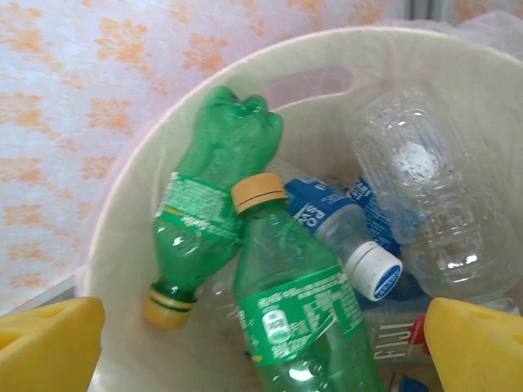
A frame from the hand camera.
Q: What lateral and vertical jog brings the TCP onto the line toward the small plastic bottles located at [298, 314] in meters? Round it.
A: Right: 0.01 metres / down: 0.04 metres
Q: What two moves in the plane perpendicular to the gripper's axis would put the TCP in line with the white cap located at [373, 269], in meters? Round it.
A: Right: 0.06 metres / down: 0.05 metres
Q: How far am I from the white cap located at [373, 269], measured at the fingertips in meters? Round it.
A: Roughly 0.11 metres
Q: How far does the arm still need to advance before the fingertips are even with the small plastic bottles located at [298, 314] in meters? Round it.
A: Roughly 0.04 metres
